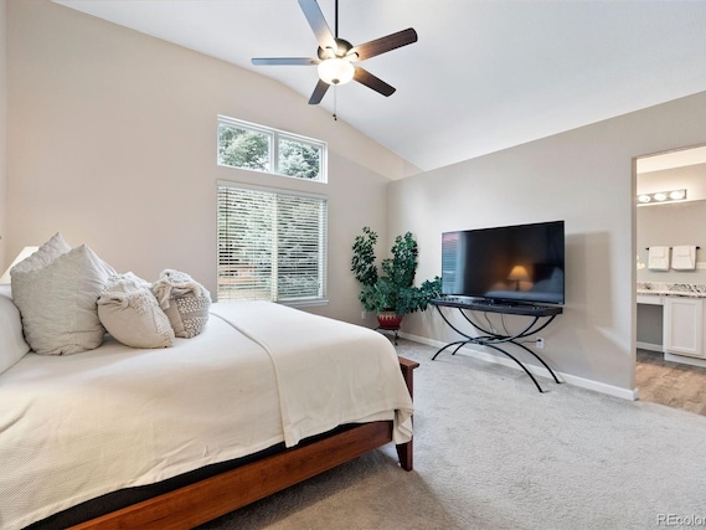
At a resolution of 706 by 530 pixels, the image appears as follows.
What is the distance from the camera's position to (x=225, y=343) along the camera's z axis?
156 cm

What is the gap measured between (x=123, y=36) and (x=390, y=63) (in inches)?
110

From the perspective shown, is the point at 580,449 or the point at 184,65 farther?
the point at 184,65

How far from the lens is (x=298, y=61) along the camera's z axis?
2.42 metres

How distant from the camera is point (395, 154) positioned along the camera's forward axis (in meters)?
5.39

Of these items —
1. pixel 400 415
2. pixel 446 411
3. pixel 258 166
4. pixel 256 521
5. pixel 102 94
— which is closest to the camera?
pixel 256 521

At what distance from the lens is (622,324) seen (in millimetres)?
2923

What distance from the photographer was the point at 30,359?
1261 mm

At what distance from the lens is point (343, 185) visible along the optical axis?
15.8 ft

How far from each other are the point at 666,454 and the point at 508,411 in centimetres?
88

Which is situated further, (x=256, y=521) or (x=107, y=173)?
(x=107, y=173)

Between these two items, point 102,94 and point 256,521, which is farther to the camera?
point 102,94

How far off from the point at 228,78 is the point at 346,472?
4286 mm

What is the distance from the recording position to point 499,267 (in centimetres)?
348

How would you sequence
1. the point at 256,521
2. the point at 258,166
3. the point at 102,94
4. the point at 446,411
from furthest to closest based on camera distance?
the point at 258,166 > the point at 102,94 > the point at 446,411 > the point at 256,521

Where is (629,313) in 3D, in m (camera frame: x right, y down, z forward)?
(2.42, 0.43, 2.88)

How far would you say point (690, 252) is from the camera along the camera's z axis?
4.20 metres

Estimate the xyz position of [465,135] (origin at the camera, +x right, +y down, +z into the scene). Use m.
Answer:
(1.50, -1.72, 4.28)

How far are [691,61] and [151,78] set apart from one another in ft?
16.2

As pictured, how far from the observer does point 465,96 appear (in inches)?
143

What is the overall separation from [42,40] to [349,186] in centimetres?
359

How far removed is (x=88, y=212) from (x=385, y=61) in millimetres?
3416

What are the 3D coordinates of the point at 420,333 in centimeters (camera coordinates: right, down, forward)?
(100, 103, 480)
